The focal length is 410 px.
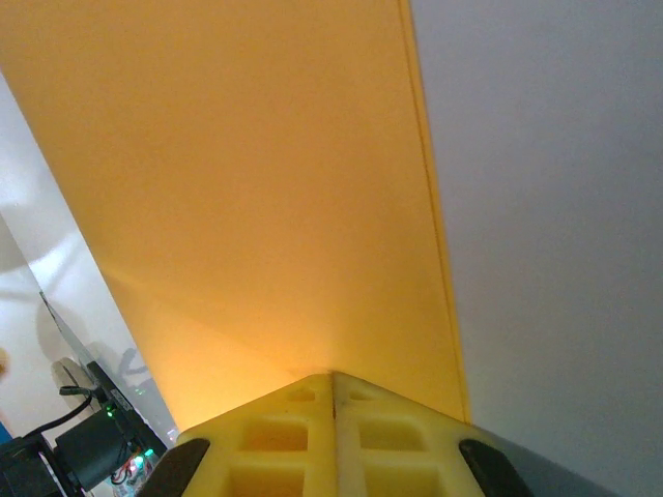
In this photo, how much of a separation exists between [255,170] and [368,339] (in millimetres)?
40

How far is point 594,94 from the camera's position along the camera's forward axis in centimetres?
3.8

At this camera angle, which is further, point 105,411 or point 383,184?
point 105,411

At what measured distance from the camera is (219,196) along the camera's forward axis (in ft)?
0.310

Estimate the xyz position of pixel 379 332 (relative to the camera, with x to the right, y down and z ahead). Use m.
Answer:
(0.009, 0.015, 0.073)

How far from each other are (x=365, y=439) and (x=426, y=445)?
1.2 centimetres

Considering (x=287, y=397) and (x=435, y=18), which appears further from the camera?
(x=287, y=397)

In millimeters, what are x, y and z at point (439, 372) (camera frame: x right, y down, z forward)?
(18, 20, 67)

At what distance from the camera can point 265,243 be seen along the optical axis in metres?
0.090

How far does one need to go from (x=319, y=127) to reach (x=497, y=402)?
0.050 metres

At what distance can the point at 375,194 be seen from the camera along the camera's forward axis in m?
0.060

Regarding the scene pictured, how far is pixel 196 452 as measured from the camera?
0.198ft

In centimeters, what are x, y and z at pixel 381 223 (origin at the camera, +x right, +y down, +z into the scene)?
(0.8, -0.4, 6.2)

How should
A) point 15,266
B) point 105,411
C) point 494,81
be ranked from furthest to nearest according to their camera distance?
1. point 15,266
2. point 105,411
3. point 494,81

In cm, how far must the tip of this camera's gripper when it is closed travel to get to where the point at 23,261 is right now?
67.3

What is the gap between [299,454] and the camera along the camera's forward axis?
2.38 inches

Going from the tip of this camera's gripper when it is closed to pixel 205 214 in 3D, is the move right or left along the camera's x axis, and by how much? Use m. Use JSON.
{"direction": "left", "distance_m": 0.032}

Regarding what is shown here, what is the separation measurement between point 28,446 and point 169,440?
0.471 ft

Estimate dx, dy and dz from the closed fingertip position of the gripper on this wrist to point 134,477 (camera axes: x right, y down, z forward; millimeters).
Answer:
(-199, 198, 313)

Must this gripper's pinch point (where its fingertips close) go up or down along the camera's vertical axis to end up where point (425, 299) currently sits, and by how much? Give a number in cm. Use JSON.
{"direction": "up", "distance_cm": 2.6}

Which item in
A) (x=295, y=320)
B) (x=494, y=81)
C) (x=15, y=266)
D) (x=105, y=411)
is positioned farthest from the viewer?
(x=15, y=266)

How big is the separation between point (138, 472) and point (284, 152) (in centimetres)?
45.5

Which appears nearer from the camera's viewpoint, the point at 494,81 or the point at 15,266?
the point at 494,81

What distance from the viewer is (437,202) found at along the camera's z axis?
5.3cm

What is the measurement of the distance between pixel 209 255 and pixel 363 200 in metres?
0.060

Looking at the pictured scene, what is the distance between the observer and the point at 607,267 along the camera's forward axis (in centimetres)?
4.3

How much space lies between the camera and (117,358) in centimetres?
37.2
